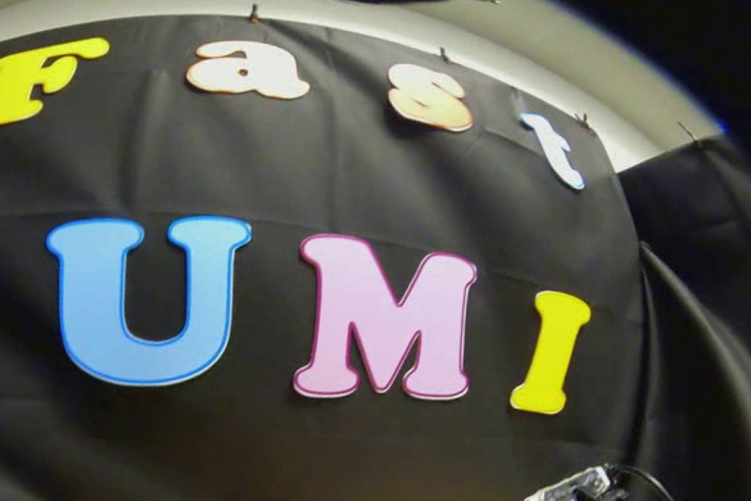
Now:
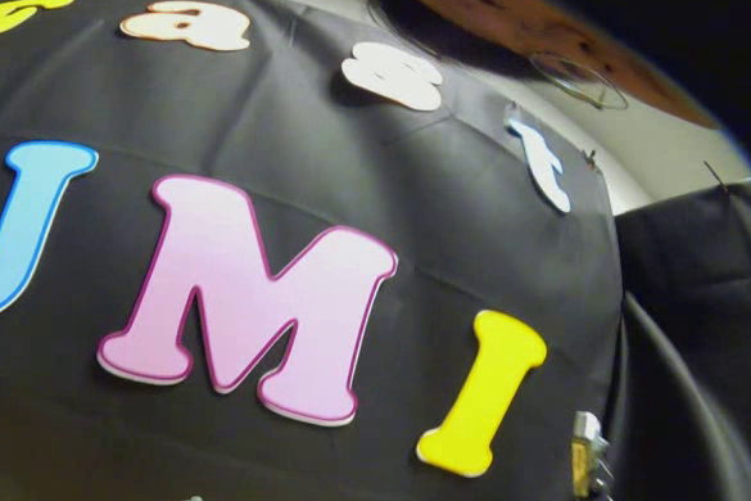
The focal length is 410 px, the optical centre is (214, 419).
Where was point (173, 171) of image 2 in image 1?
[311, 232]
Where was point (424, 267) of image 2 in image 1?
[492, 268]
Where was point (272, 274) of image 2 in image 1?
[398, 301]
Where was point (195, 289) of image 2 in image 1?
[351, 324]
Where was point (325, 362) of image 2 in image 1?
[443, 356]
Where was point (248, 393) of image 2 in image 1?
[397, 389]
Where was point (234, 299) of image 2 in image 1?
[377, 325]
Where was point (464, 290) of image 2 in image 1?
[523, 280]
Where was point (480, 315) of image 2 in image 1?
[538, 296]
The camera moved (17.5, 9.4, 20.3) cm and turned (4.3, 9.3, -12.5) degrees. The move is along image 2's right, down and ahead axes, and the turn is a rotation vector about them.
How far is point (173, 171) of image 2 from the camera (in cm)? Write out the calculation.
Match in image 1: (311, 232)
Lens distortion: too large to triangulate
Depth by eye ≈ 44.8 cm
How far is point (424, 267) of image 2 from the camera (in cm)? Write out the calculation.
Match in image 1: (492, 268)
Lens distortion: too large to triangulate
Depth by eye ≈ 52.2 cm
